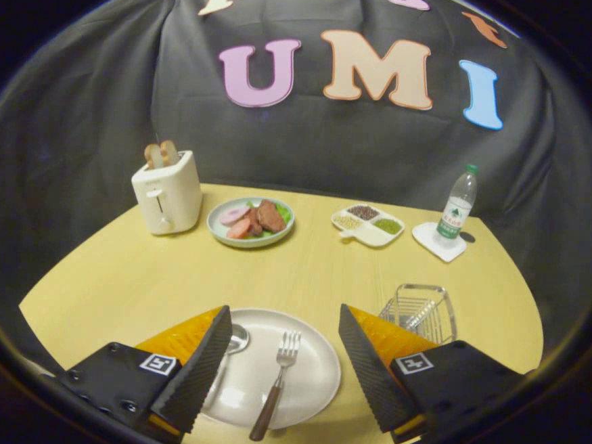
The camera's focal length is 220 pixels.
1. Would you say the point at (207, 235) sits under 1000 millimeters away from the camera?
yes
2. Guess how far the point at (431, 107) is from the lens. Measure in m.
Depth: 0.515 meters.
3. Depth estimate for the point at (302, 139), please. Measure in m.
The depth is 0.685 meters.
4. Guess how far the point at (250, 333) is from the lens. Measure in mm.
It's roughly 278 millimeters from the lens.
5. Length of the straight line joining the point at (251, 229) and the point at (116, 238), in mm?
Best guess: 402 millimeters.
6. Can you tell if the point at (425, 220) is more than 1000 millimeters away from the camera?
no
